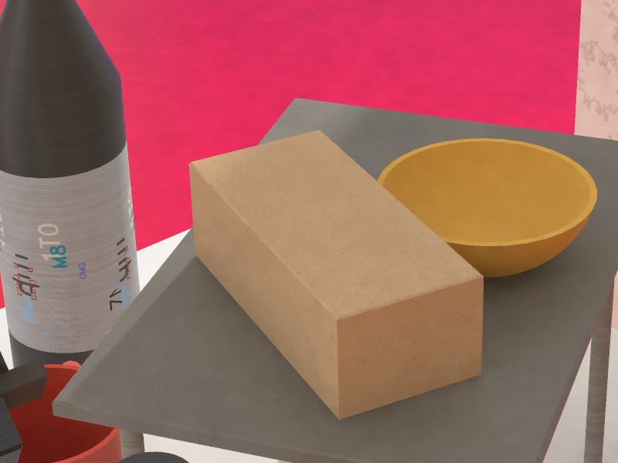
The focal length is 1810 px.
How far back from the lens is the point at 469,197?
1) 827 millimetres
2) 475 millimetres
1
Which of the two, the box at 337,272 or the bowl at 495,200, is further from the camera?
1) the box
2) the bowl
2
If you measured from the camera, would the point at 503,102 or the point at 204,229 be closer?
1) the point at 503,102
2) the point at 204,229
2
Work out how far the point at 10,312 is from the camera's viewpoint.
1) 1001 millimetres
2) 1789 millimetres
1
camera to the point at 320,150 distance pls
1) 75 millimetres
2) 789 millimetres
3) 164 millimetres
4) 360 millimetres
2
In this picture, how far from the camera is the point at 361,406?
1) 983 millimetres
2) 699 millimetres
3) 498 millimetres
2
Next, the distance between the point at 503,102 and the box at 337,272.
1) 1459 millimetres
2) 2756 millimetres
2
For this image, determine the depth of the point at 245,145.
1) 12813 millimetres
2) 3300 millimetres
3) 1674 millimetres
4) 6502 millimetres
2
